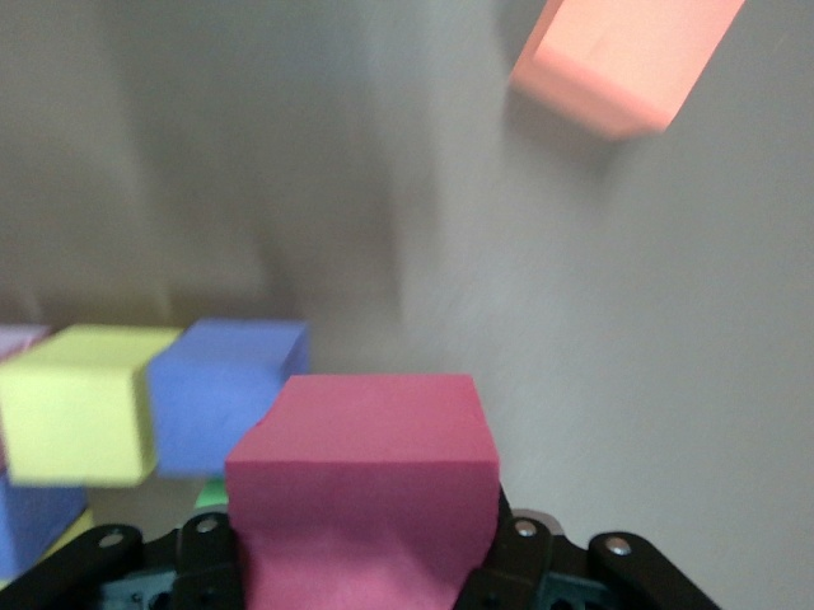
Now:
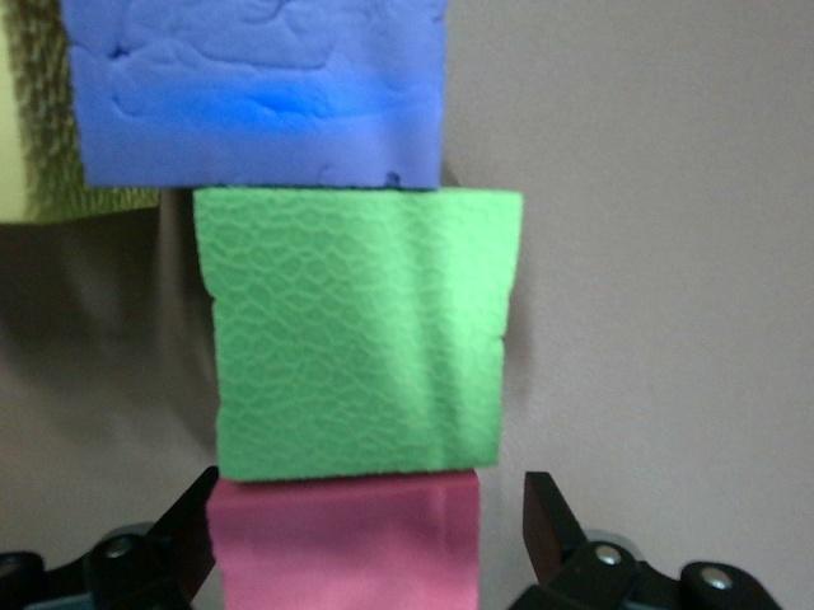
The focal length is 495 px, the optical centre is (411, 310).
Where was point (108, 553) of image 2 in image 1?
on the gripper
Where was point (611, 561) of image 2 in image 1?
on the gripper
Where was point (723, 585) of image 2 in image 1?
on the gripper
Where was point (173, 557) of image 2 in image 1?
on the gripper
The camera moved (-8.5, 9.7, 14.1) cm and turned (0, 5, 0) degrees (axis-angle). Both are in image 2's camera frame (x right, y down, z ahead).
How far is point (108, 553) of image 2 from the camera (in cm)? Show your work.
In image 1: it moves with the camera, so can't triangulate
Estimated depth ≈ 10.3 cm
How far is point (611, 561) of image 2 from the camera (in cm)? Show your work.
In image 1: it moves with the camera, so can't triangulate
Estimated depth ≈ 10.2 cm
